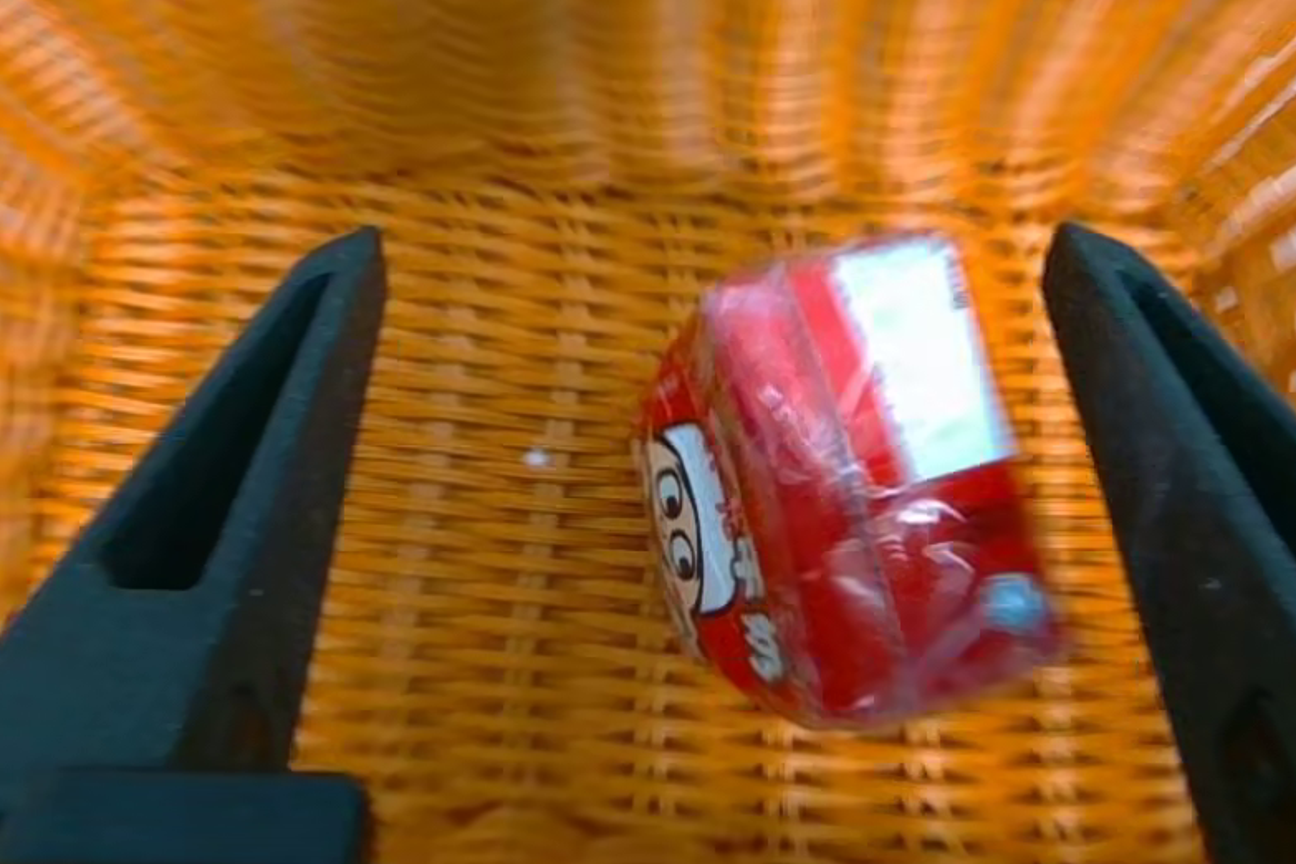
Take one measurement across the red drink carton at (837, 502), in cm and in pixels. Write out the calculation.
Real size ≈ 5.3 cm
Edges: (777, 258), (892, 724)
Size in the image = √((892 - 777)² + (724 - 258)²) = 480 px
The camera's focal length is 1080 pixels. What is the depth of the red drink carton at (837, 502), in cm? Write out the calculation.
Distance from the camera = focal length · real size / size in the image = 1080 · 5.3 / 480 = 11.9 cm
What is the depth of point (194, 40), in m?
0.20
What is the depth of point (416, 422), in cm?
21.7
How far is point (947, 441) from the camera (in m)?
0.12
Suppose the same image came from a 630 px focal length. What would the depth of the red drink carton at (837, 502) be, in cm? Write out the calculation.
Distance from the camera = focal length · real size / size in the image = 630 · 5.3 / 480 = 7.0 cm
